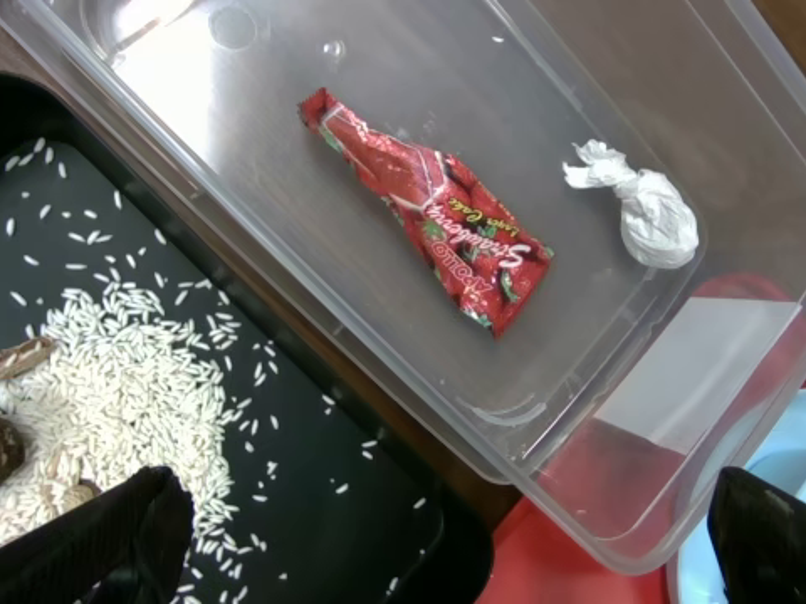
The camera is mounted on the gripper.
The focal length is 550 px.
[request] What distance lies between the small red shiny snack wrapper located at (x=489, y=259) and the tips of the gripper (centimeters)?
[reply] It's 17.5 centimeters.
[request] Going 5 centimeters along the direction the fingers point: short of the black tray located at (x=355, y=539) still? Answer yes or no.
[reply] yes
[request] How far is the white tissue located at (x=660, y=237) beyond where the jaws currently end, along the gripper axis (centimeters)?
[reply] That'd be 18.5 centimeters.
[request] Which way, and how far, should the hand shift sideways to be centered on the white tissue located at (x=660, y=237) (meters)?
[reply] Probably 0.104 meters right.
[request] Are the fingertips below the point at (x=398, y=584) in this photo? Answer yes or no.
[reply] No.
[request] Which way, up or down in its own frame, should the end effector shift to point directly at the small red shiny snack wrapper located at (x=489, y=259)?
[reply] You'd move down.
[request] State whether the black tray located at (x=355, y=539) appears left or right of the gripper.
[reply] Left.
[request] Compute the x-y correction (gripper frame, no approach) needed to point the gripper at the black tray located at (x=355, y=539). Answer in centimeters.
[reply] Move 4.3 centimeters left and 13.4 centimeters down.
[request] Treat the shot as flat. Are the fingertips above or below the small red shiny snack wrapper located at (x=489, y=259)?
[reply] In the shot, the fingertips are below the small red shiny snack wrapper located at (x=489, y=259).
